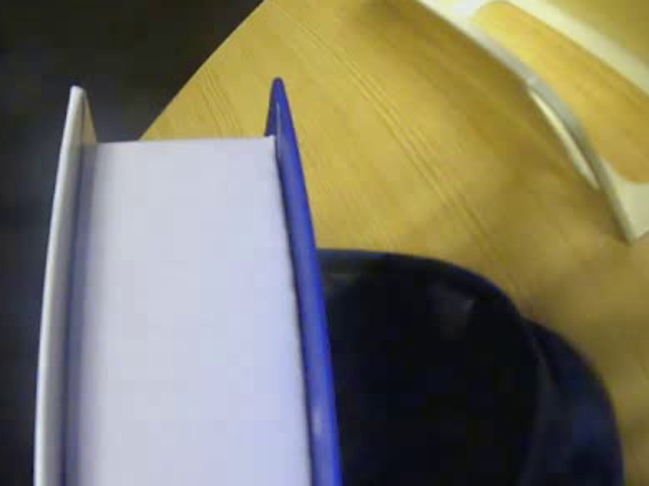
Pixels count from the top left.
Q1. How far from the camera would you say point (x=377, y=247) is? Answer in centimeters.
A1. 34.1

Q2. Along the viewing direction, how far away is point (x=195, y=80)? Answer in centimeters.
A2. 56.9

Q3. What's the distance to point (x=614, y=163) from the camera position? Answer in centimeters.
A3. 25.0

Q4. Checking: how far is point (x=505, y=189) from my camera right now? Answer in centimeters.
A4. 29.5

